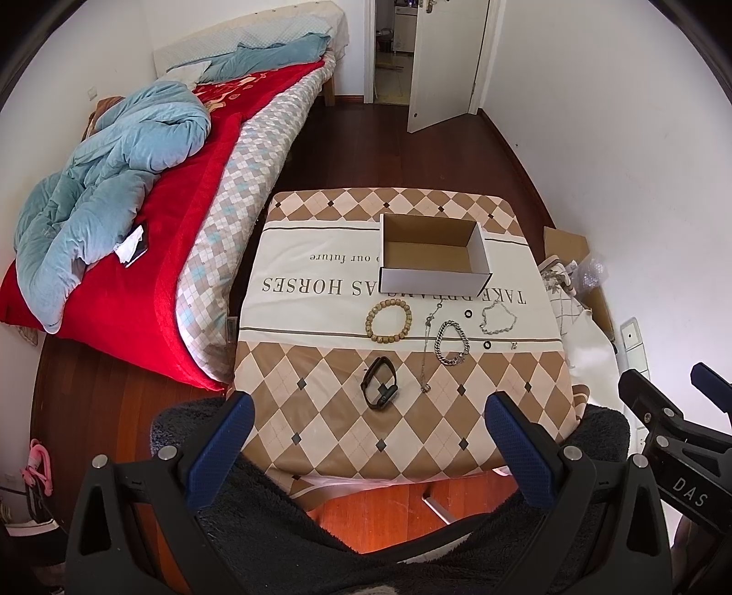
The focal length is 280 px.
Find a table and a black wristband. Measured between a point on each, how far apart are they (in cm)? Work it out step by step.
Table: at (320, 430), depth ≈ 37.3 cm
Black wristband: at (379, 388), depth ≈ 40.3 cm
Offset across the image ≈ 10.2 cm
Depth offset = 40.3 − 37.3 = 3.0 cm
Distance = √(offset across the image² + depth offset²) = √(10.2² + 3.0²) = 10.6 cm
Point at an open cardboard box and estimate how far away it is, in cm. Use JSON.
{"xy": [433, 257], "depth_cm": 51.6}
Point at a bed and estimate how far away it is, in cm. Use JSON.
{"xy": [183, 183], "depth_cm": 56.5}
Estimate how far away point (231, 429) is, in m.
0.088
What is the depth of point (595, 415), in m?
0.345
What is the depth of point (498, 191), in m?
1.320
